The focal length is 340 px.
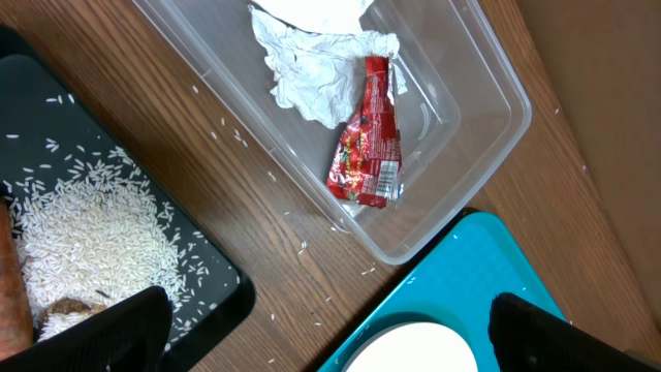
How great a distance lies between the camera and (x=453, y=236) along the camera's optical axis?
383 millimetres

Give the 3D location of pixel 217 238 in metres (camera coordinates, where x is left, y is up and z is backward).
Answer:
(0.101, -0.045, -0.298)

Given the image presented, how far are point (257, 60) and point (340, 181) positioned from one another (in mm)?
129

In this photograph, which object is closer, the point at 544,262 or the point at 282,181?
the point at 282,181

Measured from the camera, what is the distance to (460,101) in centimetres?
34.9

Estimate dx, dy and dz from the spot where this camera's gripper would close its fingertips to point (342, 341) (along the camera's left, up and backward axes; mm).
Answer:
(-13, -128, -254)

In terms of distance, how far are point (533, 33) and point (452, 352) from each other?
1.303 ft

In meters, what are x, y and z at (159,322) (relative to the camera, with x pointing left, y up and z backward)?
(0.047, -0.037, -0.090)

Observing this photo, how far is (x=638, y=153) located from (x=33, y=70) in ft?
1.987

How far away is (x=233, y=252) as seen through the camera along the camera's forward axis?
304mm

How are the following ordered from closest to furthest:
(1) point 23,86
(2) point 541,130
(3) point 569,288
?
(1) point 23,86, (2) point 541,130, (3) point 569,288

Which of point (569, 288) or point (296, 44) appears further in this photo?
point (569, 288)

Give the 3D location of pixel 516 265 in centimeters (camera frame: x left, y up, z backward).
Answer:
(-23.3, -9.8, -41.8)

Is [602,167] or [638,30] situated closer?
[638,30]

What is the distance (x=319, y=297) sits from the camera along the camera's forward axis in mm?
337

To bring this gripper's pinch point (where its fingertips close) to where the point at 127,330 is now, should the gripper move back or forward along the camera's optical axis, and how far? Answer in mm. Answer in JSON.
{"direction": "back", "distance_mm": 19}

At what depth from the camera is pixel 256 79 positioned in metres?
0.291

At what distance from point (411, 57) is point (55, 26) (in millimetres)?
305

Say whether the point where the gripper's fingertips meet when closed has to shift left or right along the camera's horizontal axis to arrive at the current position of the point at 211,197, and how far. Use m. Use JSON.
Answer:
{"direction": "left", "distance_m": 0.104}

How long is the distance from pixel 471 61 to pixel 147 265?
0.321m

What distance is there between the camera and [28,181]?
245 mm

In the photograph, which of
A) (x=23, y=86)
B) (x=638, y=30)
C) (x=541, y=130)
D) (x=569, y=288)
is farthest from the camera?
(x=569, y=288)

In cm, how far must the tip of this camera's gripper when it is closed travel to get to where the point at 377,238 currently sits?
18.7

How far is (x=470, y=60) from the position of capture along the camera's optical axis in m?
0.283

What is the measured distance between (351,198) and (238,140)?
116mm

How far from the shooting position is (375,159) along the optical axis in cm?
31.3

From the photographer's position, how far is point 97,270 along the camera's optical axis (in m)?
0.262
